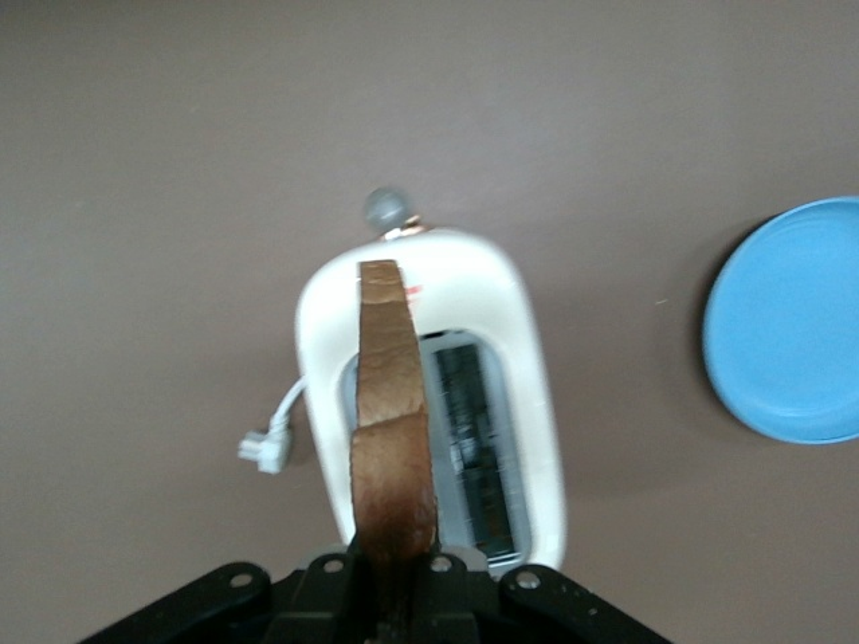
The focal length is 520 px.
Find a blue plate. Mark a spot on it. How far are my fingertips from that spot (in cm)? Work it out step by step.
Where the fingertips would meet: at (401, 524), depth ≈ 16.4 cm
Blue plate: at (783, 307), depth ≈ 42.4 cm
Ahead = object depth - fingertip depth = 42.4 - 16.4 = 26.0 cm
Right of the fingertips ≈ 29.8 cm
Down from the fingertips ≈ -7.9 cm
Distance = sqrt(ahead^2 + right^2 + down^2) = sqrt(26.0^2 + 29.8^2 + (-7.9)^2) = 40.3 cm
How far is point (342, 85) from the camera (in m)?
0.40
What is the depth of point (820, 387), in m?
0.43
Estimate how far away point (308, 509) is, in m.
0.46
